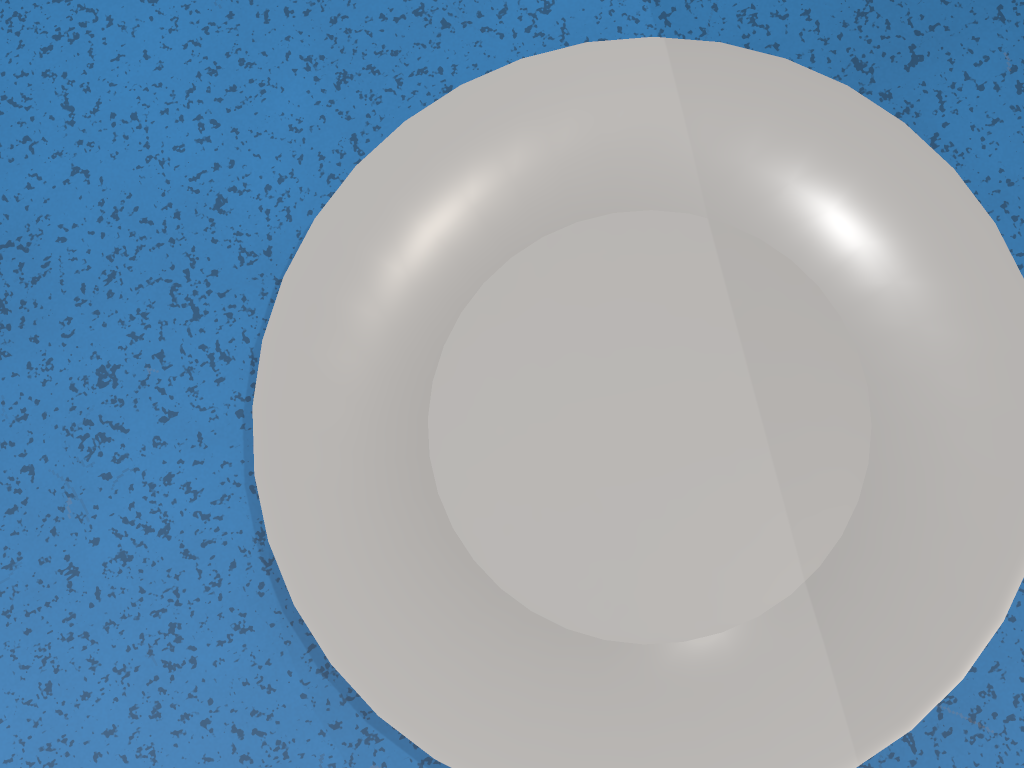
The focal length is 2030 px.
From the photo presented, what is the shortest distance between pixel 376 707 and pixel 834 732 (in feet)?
0.320

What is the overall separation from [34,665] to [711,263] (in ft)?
0.584

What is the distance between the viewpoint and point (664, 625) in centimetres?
44.5

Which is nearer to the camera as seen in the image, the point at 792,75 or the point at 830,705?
the point at 830,705

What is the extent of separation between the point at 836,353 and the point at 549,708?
0.102 m

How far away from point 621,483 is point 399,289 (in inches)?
2.62

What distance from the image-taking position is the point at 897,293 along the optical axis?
17.75 inches

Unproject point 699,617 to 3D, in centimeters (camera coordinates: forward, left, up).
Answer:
(44.5, -4.1, -5.1)

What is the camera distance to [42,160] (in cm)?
48.4

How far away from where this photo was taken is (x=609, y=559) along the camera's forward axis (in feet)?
1.473

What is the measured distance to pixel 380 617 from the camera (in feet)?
1.449

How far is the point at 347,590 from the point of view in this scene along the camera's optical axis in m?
0.443

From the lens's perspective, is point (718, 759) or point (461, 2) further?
point (461, 2)

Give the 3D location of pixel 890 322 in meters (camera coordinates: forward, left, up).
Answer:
(0.451, -0.084, 0.014)

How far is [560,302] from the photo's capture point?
462 millimetres

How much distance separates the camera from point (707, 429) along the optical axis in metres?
0.453

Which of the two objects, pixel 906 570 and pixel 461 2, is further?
pixel 461 2

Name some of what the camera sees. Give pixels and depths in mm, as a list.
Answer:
- plate (648, 418): 455 mm
